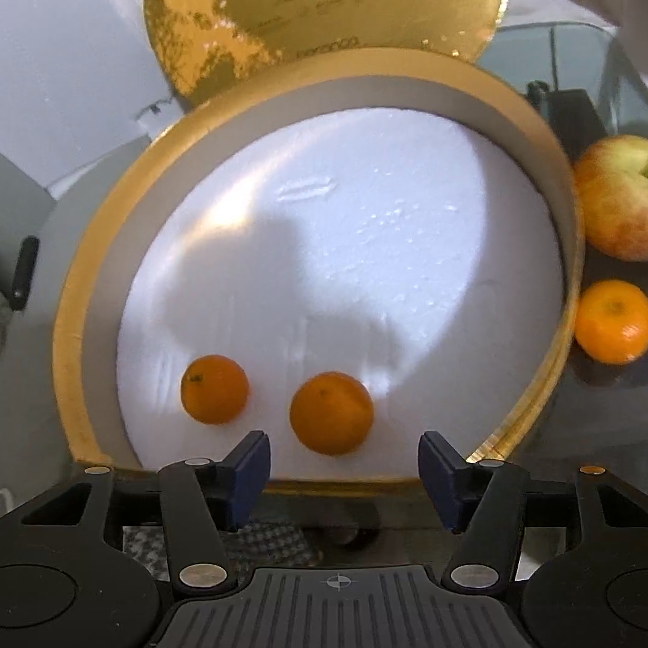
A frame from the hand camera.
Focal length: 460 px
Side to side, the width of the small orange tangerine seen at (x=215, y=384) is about 4 cm.
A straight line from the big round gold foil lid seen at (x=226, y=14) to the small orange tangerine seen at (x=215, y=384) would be 36 cm long.
